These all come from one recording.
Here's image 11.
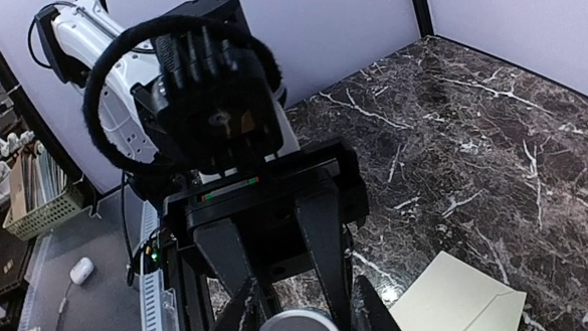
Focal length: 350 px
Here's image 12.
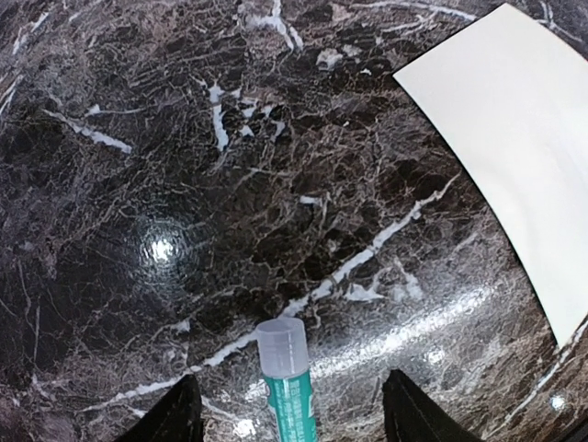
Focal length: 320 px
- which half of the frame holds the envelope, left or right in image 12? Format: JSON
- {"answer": "right"}
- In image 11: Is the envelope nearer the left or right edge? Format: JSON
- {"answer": "right"}
